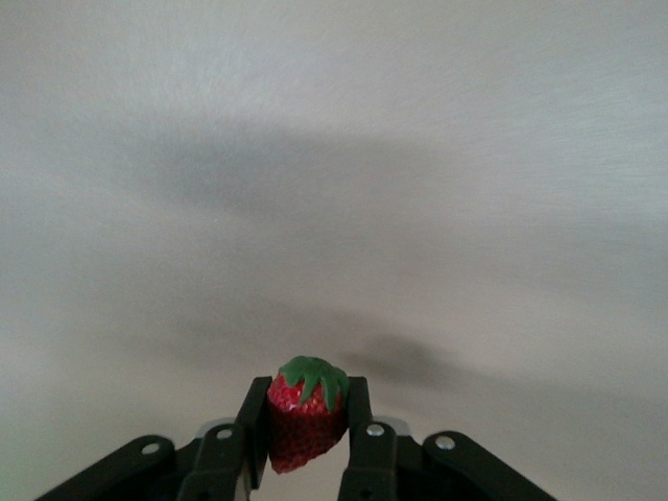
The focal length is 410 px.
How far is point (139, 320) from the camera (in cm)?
22.3
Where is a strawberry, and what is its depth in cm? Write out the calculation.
Position in the image: (307, 396)
Edge pixels: (307, 357), (307, 461)
Span in the image = 461 - 357 = 104 px
True span ~ 3.5 cm
Depth = focal length * true span / span in the image = 410 * 3.5 / 104 = 13.8 cm
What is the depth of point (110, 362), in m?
0.24
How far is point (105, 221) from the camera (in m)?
0.21
